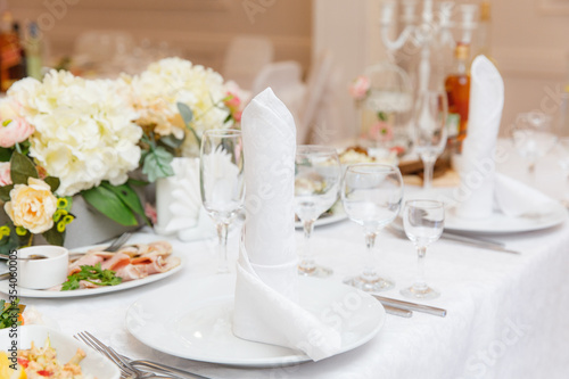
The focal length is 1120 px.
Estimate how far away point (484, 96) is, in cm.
163.0
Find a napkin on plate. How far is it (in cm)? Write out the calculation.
Pixel: (272, 238)
Edges: (261, 92), (283, 345)
Span in the image = √((283 - 261)² + (345 - 92)²) = 254 px
Actual span ≈ 26.5 cm
Depth = focal length × actual span / span in the image = 1120 × 26.5 / 254 = 116.9 cm
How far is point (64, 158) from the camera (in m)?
1.488
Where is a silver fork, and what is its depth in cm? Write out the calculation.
Pixel: (117, 359)
Edges: (75, 335), (179, 378)
Span in the image = √((179 - 75)² + (378 - 335)²) = 113 px
Actual span ≈ 11.6 cm
Depth = focal length × actual span / span in the image = 1120 × 11.6 / 113 = 115.0 cm
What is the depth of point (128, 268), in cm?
137.6
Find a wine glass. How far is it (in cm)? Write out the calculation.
Pixel: (222, 182)
Edges: (221, 130), (223, 272)
Span in the image = √((223 - 221)² + (272 - 130)²) = 142 px
Actual span ≈ 17.1 cm
Depth = focal length × actual span / span in the image = 1120 × 17.1 / 142 = 134.9 cm
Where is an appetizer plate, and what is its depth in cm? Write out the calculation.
Pixel: (215, 324)
Edges: (126, 324), (384, 315)
Span in the image = √((384 - 126)² + (324 - 315)²) = 258 px
Actual span ≈ 28.2 cm
Depth = focal length × actual span / span in the image = 1120 × 28.2 / 258 = 122.4 cm
